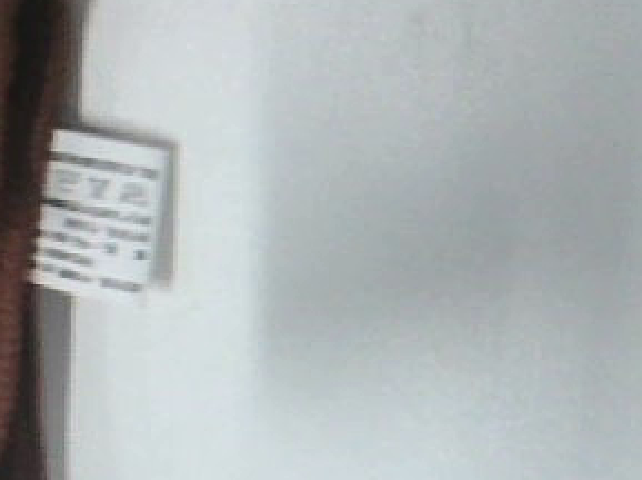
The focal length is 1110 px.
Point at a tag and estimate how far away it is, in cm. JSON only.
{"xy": [103, 212], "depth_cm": 18.1}
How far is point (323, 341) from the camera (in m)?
0.169
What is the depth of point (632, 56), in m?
0.137
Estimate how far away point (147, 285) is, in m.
0.182
